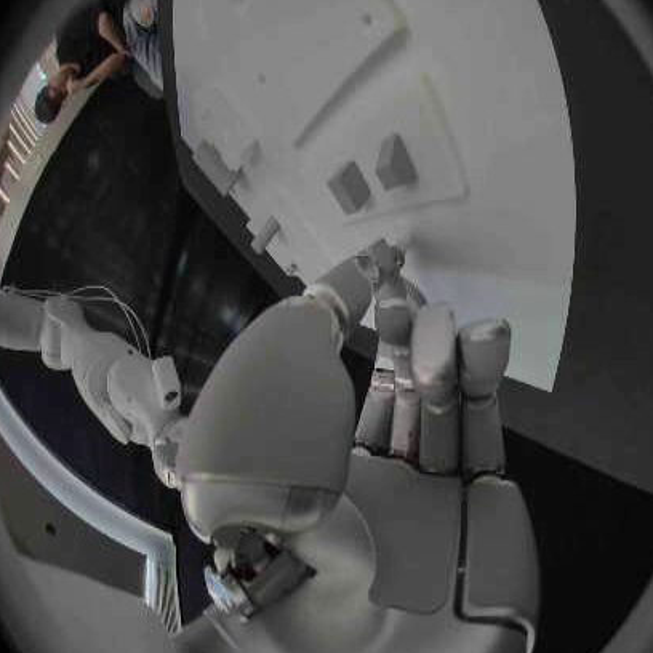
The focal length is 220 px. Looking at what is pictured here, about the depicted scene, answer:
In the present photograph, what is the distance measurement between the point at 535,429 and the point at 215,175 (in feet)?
1.530

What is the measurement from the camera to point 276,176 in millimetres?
187

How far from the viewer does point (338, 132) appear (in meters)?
0.106

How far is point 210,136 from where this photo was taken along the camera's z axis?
18.8cm

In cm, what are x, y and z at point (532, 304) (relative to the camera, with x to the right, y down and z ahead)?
(12.3, -1.1, 9.5)

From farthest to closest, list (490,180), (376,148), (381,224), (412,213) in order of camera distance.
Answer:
(381,224), (412,213), (376,148), (490,180)

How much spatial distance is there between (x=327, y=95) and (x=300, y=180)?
0.081m

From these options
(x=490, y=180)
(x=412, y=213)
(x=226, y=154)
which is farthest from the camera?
(x=226, y=154)

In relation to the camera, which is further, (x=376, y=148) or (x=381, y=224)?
(x=381, y=224)

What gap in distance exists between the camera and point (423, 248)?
0.134 meters

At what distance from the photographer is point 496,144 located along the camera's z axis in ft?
0.193

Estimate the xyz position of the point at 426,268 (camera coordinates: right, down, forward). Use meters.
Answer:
(0.072, -0.034, 0.146)

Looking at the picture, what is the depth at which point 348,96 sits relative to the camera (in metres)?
0.087

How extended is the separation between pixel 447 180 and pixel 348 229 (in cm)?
10.1

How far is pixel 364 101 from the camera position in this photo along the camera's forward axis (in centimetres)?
8.2

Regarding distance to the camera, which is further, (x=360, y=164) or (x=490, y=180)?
(x=360, y=164)

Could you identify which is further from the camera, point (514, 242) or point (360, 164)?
point (360, 164)

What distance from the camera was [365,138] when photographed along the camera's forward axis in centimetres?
9.4

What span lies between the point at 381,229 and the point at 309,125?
75 mm

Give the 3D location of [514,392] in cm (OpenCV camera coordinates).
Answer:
(20.1, 5.8, 17.7)

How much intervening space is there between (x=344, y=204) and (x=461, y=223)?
2.58 inches

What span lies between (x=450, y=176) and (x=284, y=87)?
4.06 inches

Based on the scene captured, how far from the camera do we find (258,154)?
0.175m
